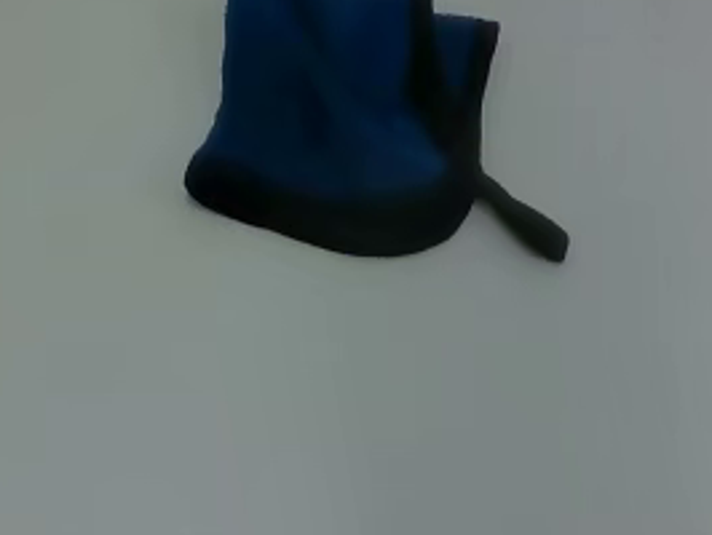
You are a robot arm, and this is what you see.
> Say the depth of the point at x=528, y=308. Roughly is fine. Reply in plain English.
Relative to the camera, the point at x=528, y=308 sits at a depth of 0.56 m.
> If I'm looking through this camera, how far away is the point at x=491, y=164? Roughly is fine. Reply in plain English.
The point at x=491, y=164 sits 0.59 m from the camera.
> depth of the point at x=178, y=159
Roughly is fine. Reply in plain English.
The point at x=178, y=159 sits 0.59 m from the camera.
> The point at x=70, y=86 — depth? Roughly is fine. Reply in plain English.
The camera sees the point at x=70, y=86 at a depth of 0.60 m.
